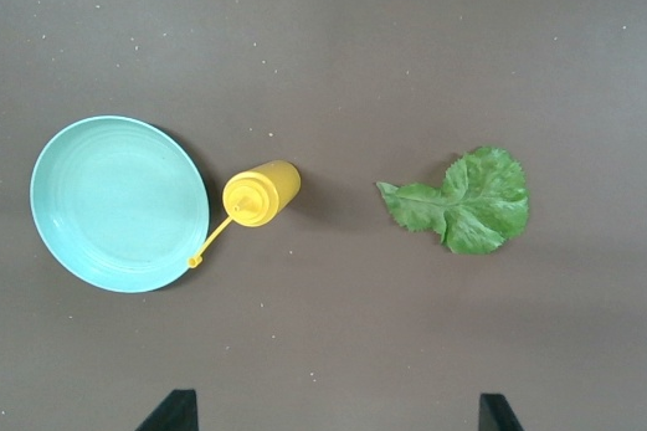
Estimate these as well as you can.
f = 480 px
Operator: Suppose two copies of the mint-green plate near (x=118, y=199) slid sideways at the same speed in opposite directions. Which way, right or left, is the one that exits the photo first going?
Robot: Left
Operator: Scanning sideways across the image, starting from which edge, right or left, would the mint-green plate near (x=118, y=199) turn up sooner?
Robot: Left
